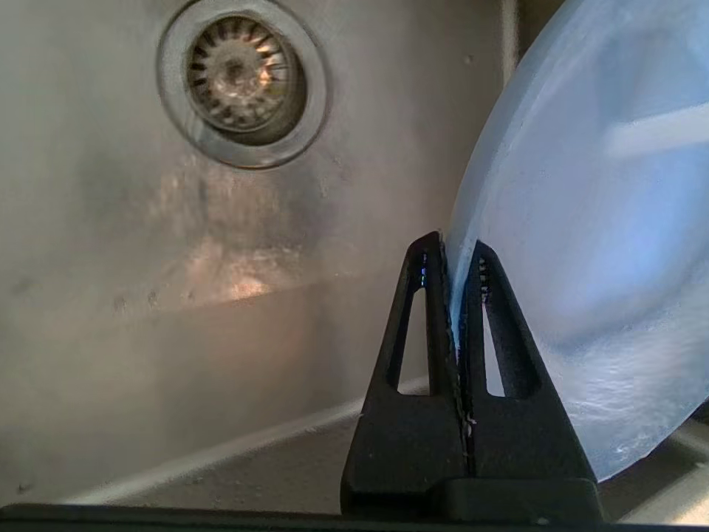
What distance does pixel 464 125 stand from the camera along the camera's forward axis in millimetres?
436

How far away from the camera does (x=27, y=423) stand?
1.046 feet

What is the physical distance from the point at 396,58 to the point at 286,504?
0.353 metres

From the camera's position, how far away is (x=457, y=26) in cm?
41.6

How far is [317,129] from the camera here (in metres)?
0.377

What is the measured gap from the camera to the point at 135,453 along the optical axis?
1.152 ft

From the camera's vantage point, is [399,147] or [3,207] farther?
[399,147]

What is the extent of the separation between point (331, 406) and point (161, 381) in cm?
13.7

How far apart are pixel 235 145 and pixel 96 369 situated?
178 millimetres

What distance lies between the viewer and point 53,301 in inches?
12.40

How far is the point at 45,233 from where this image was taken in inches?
12.12

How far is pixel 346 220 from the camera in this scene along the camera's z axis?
0.399 metres

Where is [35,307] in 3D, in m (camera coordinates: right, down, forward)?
(-0.194, 0.025, 0.311)

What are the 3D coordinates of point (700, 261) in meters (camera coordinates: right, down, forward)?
(0.158, -0.002, 0.205)

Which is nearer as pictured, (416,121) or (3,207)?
(3,207)

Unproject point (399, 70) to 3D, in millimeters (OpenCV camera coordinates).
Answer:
(38, -163, 399)

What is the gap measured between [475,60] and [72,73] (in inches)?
12.33

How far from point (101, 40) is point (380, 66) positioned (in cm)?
19.5

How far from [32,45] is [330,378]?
0.979 feet

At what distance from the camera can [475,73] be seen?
1.416 feet
